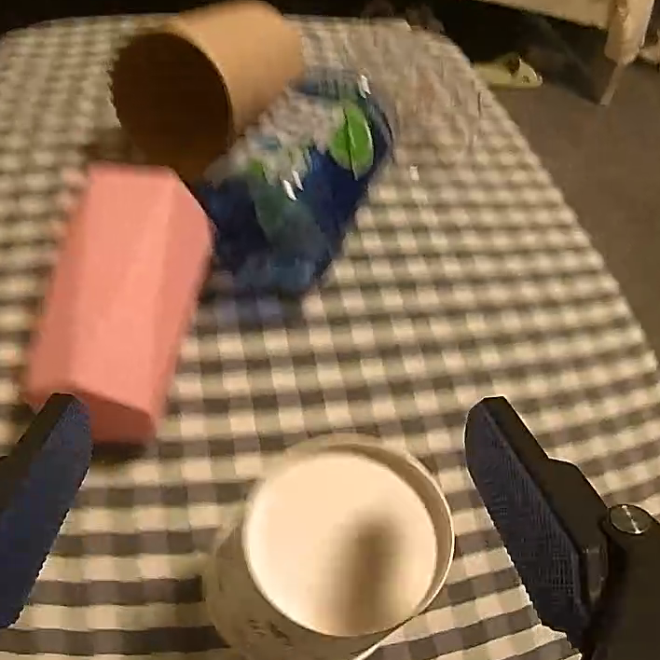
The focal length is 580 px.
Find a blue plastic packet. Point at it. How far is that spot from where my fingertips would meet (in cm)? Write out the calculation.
Where the fingertips would meet: at (276, 400), depth ≈ 13.1 cm
Blue plastic packet: at (298, 192), depth ≈ 23.2 cm
Ahead = object depth - fingertip depth = 23.2 - 13.1 = 10.1 cm
Right of the fingertips ≈ 0.9 cm
Down from the fingertips ≈ -5.8 cm
Total distance = √(ahead² + right² + down²) = √(10.1² + 0.9² + (-5.8)²) = 11.7 cm
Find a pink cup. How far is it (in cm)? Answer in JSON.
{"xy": [121, 298], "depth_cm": 19.8}
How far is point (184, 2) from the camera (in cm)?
157.2
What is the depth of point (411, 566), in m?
0.125
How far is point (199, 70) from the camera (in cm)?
32.6
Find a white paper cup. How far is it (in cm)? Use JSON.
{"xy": [333, 556], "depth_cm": 12.5}
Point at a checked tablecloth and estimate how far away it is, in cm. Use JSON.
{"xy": [485, 285], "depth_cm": 29.3}
